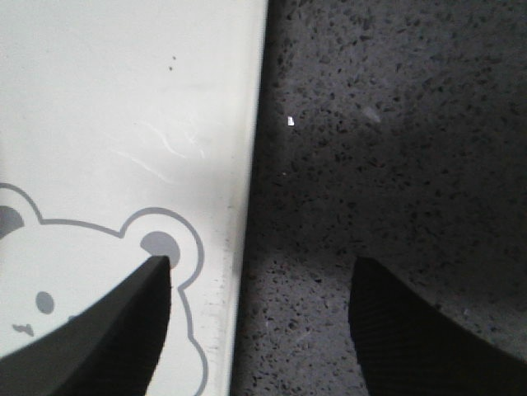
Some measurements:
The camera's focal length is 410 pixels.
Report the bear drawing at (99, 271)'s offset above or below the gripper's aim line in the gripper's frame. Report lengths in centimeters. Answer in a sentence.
You'd move 2.6 cm down.
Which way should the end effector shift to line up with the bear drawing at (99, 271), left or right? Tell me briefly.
Going by the photo, left.
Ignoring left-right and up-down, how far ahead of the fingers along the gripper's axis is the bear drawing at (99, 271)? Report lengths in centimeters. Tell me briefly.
About 5.0 cm along the axis.
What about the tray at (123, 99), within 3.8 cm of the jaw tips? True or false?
false
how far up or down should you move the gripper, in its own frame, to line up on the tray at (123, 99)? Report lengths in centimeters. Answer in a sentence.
It's 4.6 cm up.
